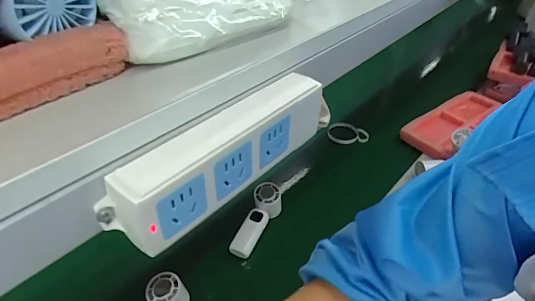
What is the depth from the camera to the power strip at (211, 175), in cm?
25.4
